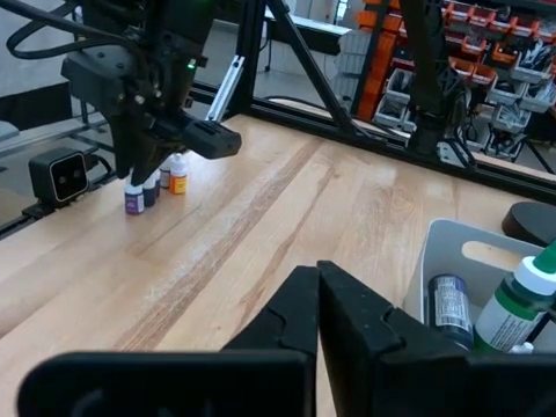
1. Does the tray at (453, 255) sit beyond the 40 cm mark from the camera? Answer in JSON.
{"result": false}
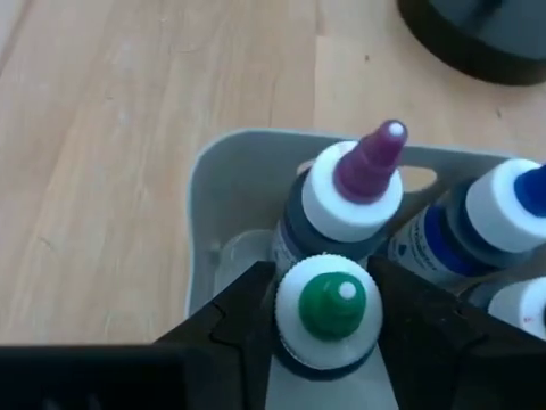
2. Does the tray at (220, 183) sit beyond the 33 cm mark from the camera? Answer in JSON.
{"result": false}
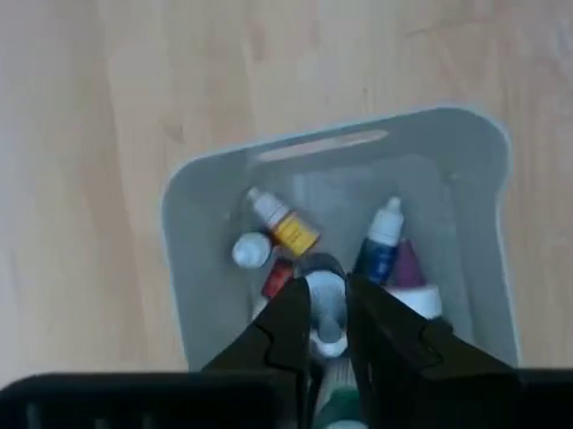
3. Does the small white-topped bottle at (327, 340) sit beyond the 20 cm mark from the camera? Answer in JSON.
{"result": false}
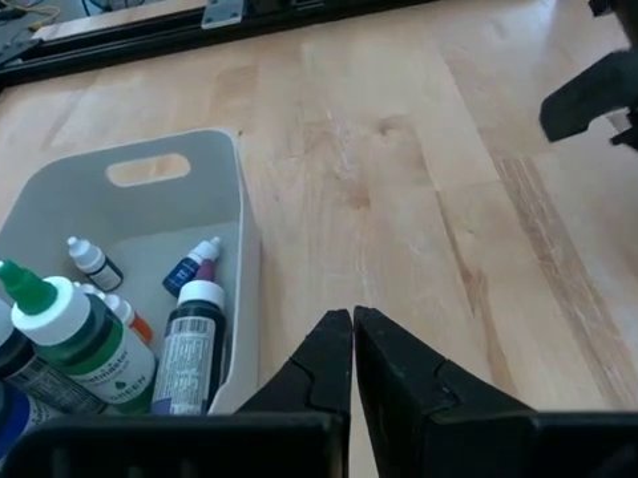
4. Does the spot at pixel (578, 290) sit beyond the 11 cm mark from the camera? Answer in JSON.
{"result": true}
